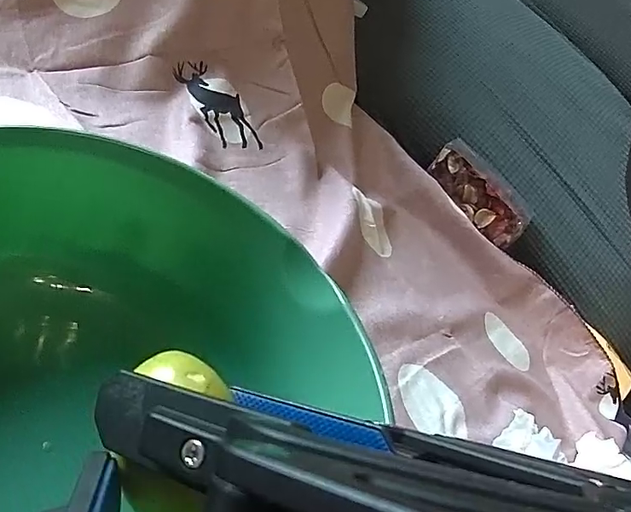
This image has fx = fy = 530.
How far off is the spot at pixel (412, 257) from whoever took this picture?
Answer: 50.0 centimeters
Quick one: depth of the spot at pixel (229, 13)?
Answer: 46.5 centimeters
Say which is more distant from the camera: the spot at pixel (441, 417) or the spot at pixel (260, 101).
Answer: The spot at pixel (260, 101)
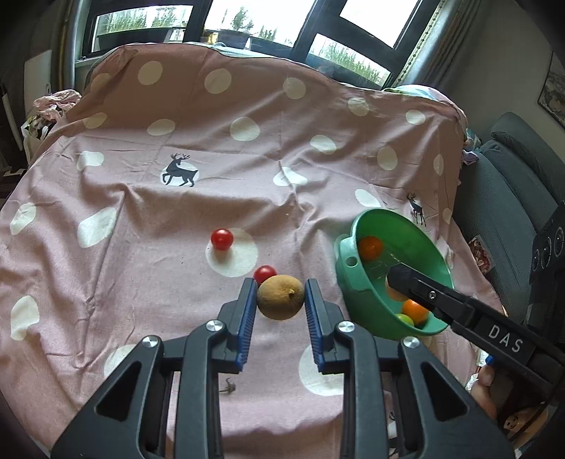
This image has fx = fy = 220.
How far off is the spot at pixel (283, 199) from whoever took this picture?
Answer: 32.3 centimeters
Quick one: depth of the spot at pixel (115, 134)?
Answer: 33.7 centimeters
Say which is more distant from the camera: the spot at pixel (146, 309) or the spot at pixel (355, 222).
Answer: The spot at pixel (355, 222)
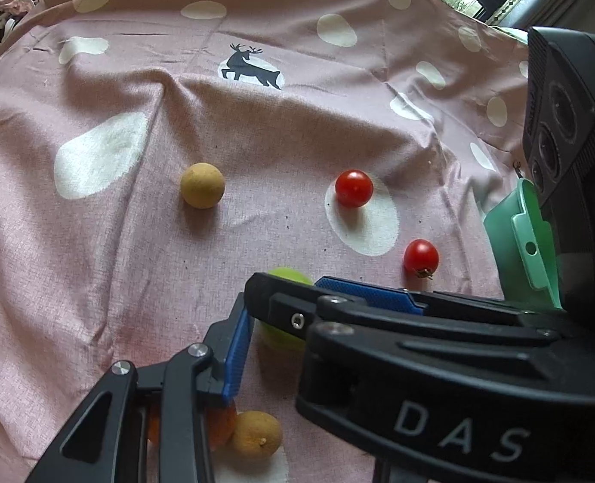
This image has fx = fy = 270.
How far off is the spot at pixel (124, 129) from whoever took this picture?
Answer: 12.1 centimeters
Quick one: depth of the spot at pixel (409, 240)?
Answer: 20.5 centimeters
Say which is more distant from the camera: the spot at pixel (322, 254) or the spot at pixel (85, 236).
Answer: The spot at pixel (322, 254)
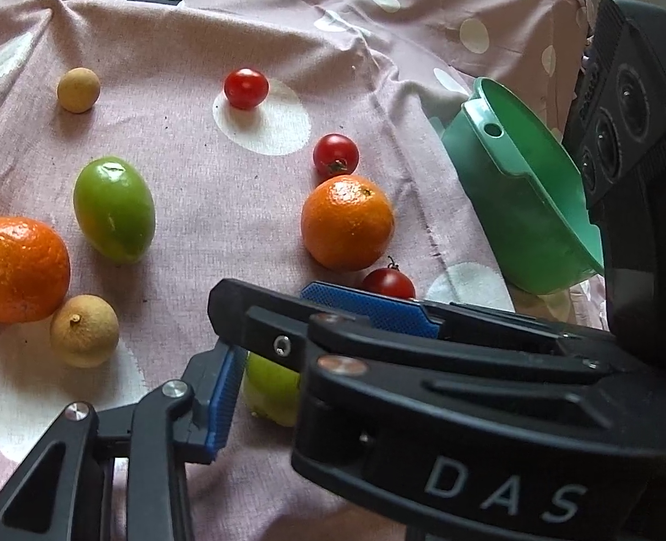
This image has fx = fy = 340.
How far off is the spot at pixel (492, 12) from whoever took this picture?
Answer: 44.2 centimeters
Quick one: depth of the spot at pixel (78, 309)?
Answer: 8.7 centimeters
Say which is more distant from the camera: the spot at pixel (378, 212) or the spot at pixel (119, 202).
Answer: The spot at pixel (378, 212)
